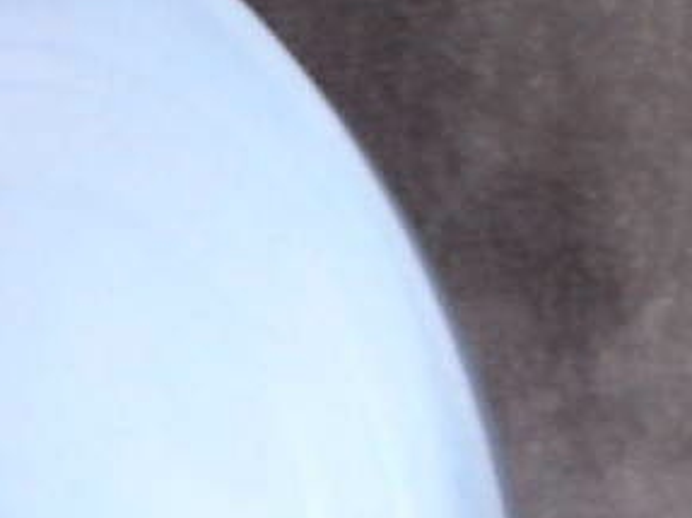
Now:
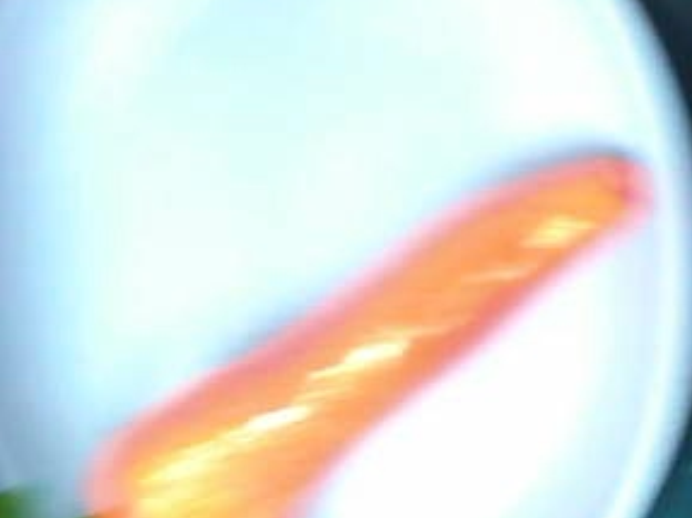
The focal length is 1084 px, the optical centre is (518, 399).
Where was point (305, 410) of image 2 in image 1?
out of view
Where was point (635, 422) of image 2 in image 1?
out of view
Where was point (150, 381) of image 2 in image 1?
out of view
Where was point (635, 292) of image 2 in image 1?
out of view
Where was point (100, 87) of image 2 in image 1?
out of view
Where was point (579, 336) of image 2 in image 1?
out of view
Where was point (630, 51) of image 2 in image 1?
out of view
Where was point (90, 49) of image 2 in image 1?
out of view
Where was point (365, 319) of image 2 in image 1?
out of view
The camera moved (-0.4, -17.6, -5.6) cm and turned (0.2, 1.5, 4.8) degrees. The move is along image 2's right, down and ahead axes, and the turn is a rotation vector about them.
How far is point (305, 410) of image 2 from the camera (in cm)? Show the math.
Match in image 1: out of view, so can't triangulate
Depth ~ 23.0 cm
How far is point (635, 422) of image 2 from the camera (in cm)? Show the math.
Match in image 1: out of view, so can't triangulate
Depth ~ 21.8 cm
